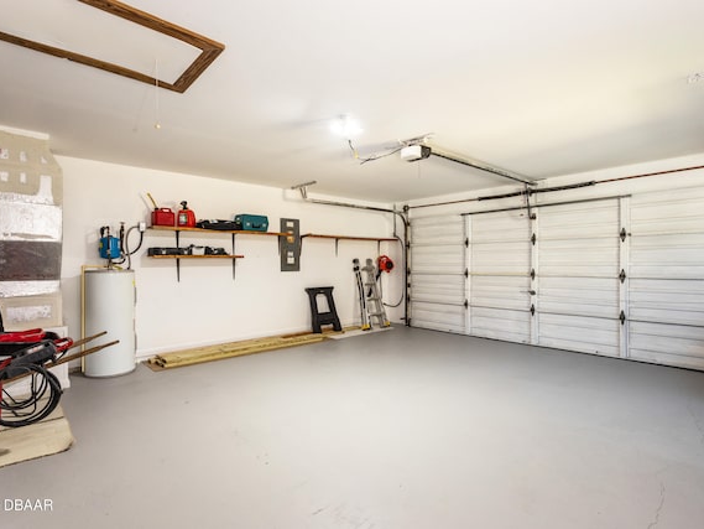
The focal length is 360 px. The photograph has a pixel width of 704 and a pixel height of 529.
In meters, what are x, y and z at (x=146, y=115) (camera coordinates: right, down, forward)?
(-1.81, -1.30, 3.20)

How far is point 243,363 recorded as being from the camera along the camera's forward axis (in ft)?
15.6

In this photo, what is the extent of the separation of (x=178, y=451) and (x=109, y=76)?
2639 mm

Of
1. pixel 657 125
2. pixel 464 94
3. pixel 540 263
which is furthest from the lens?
pixel 540 263

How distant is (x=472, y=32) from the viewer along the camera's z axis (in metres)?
2.06

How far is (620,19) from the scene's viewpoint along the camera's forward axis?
1963mm

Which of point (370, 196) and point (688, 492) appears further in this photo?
point (370, 196)

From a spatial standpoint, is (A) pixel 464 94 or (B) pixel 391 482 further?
(A) pixel 464 94

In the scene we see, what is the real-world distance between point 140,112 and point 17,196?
1.54 meters

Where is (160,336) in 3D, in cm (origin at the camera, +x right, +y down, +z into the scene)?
(-263, 98, 498)

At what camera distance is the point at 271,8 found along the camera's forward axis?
1.84 metres

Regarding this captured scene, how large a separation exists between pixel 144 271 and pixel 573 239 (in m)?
6.13

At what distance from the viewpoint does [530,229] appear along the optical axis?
5.91m

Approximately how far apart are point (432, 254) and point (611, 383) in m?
3.80

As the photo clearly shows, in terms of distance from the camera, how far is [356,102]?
2924 mm

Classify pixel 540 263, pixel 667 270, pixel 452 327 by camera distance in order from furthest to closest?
pixel 452 327
pixel 540 263
pixel 667 270

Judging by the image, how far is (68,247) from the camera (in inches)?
172

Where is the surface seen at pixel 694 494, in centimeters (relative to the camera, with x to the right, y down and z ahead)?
(193, 129, 206)

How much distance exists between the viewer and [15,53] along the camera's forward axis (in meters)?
2.24

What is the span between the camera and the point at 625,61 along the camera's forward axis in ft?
7.83

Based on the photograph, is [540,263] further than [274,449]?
Yes

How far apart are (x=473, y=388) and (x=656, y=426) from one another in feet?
4.81

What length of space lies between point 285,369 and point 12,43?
12.1 ft
